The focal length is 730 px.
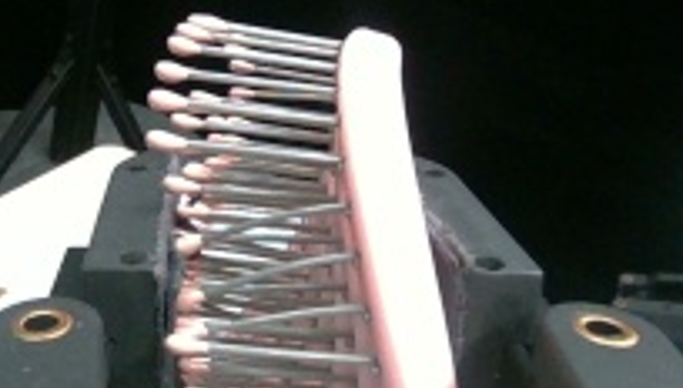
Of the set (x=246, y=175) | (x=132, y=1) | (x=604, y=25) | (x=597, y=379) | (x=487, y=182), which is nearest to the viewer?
(x=597, y=379)

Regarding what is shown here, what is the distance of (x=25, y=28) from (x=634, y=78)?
3.956ft

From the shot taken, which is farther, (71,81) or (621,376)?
(71,81)

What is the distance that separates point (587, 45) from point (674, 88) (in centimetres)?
14.6

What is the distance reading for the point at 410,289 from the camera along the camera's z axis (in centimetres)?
8.1

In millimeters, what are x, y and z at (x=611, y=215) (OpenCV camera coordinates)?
(449, 35, 1338)

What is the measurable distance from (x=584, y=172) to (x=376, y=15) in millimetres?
453

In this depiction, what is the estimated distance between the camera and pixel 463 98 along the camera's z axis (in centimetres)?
135.8

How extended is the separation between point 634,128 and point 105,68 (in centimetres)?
105.4

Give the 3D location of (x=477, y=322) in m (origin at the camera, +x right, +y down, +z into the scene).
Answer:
(0.014, 0.014, 0.084)

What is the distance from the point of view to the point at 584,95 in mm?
1290

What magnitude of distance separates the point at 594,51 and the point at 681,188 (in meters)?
0.26

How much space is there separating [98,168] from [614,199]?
969 millimetres

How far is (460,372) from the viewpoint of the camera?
0.09 meters

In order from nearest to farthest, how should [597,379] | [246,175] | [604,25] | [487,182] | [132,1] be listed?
[597,379], [246,175], [604,25], [487,182], [132,1]

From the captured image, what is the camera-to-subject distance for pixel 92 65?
1.55m

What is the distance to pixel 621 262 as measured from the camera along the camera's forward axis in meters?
1.36

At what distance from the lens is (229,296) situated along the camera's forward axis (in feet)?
0.30

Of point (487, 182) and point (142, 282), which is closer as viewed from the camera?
point (142, 282)

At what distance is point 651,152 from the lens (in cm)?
128.6

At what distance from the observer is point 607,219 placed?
1341 millimetres

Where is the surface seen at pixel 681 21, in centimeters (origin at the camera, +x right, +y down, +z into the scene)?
(51.2, -26.7, 120.8)

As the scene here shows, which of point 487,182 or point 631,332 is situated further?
point 487,182
